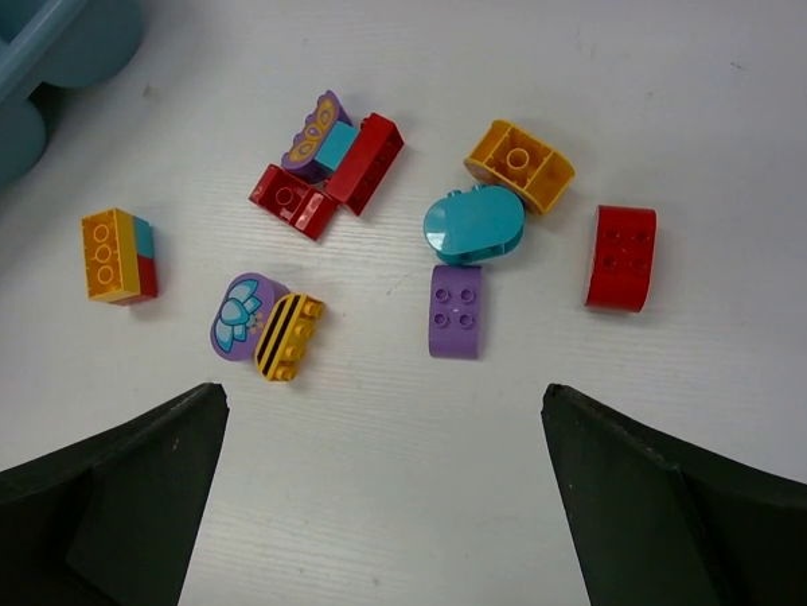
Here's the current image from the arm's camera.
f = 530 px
### Seen from the camera, does reaching the orange brick at <521, 164> from its right put the hand between the yellow striped brick at <288, 337> and the orange brick at <521, 164>?
no

### Would pushing the purple brick at <456, 310> to the left, as seen from the camera, move it toward the yellow striped brick at <288, 337>?
yes

### Which direction, left or right, in the camera's frame, would you tell someone to slide the purple brick at <456, 310> so it sits level with the gripper side to side?
left

### Would a sideways shift to the camera's left take the gripper away from or toward the orange brick at <521, 164>?
away from

